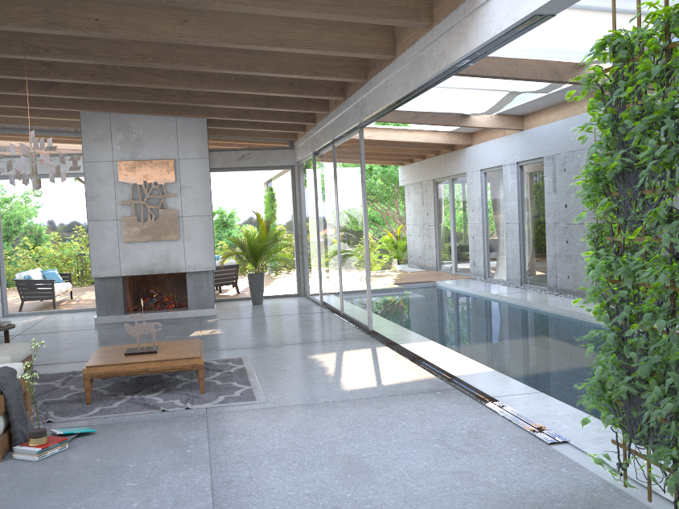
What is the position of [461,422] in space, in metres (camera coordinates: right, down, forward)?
(0.89, 1.23, 5.19)

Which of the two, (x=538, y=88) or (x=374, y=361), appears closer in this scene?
(x=374, y=361)

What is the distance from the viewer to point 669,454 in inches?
126

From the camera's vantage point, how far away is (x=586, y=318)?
33.3 ft

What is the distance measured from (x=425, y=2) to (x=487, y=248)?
10535 millimetres

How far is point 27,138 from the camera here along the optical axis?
13.5m

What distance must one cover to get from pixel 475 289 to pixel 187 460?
1020 centimetres

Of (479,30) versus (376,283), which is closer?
(479,30)

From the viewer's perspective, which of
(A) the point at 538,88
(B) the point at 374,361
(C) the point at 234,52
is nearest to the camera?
(B) the point at 374,361

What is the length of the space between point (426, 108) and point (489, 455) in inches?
347

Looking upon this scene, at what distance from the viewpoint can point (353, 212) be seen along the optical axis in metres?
10.2

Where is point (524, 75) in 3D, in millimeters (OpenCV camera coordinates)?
(2468, -2387, 9558)

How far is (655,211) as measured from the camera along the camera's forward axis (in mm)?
3236

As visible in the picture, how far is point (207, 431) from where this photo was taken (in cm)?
532

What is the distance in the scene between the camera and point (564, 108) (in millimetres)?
12558

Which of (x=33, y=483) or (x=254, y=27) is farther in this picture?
(x=254, y=27)

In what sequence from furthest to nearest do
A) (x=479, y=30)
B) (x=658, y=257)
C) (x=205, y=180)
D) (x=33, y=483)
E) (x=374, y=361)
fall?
(x=205, y=180)
(x=374, y=361)
(x=479, y=30)
(x=33, y=483)
(x=658, y=257)

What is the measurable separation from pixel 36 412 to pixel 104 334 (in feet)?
19.4

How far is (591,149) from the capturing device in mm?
3543

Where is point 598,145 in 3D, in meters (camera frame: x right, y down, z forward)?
(1.32, -0.55, 3.64)

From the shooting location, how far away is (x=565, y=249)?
41.3 ft

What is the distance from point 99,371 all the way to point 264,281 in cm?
731

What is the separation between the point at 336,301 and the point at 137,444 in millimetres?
6976
